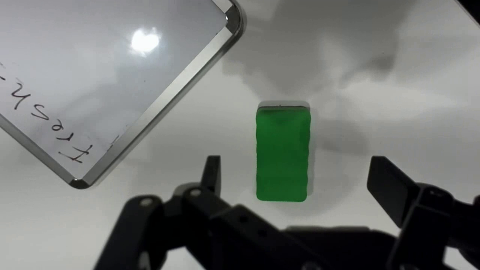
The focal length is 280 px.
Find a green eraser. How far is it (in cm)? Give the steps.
Position in the image: (283, 154)
Endpoints: (283, 101), (283, 201)
Apparent span = 201 - 101 = 100 px
Actual span ~ 11.0 cm
Distance = focal length * actual span / apparent span = 280 * 11.0 / 100 = 30.8 cm
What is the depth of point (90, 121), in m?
0.306
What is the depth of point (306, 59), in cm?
26.8
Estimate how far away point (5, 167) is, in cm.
33.4
